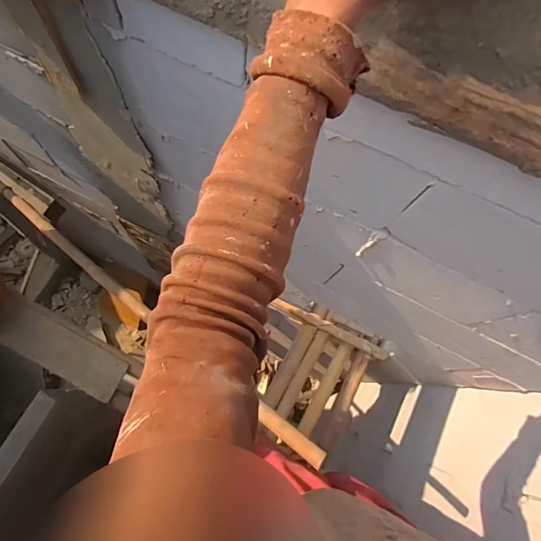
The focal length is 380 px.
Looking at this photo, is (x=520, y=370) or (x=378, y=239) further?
(x=520, y=370)

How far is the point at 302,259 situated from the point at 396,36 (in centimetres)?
98.6

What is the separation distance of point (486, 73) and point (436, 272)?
0.468 metres

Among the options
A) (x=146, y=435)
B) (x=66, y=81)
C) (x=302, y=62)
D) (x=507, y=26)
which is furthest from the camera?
(x=66, y=81)

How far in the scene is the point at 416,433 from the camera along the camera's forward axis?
1563mm

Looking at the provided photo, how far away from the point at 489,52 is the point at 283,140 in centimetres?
20.9

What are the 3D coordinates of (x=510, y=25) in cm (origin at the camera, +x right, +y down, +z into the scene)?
(17.8, -18.5, 30.6)

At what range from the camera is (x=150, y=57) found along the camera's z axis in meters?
0.557

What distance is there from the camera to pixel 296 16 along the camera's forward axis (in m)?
0.232

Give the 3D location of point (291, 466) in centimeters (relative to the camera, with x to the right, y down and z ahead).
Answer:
(3.2, 32.7, 65.3)

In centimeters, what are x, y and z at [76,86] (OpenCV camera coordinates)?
(-36.9, -35.0, 68.6)

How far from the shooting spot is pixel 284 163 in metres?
0.247

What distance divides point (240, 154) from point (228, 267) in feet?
0.243

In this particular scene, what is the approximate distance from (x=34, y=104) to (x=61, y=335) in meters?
0.714

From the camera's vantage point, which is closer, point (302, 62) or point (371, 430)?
point (302, 62)

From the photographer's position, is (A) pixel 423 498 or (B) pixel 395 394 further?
(B) pixel 395 394

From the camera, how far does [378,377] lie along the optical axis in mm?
2028

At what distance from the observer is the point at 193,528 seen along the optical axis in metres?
0.181

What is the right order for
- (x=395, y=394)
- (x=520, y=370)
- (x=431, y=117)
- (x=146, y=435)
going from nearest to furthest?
(x=146, y=435) < (x=431, y=117) < (x=520, y=370) < (x=395, y=394)

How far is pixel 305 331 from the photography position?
1.437m

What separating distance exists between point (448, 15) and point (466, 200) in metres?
0.272

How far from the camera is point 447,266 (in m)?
0.714

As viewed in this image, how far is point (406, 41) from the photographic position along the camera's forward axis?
352mm
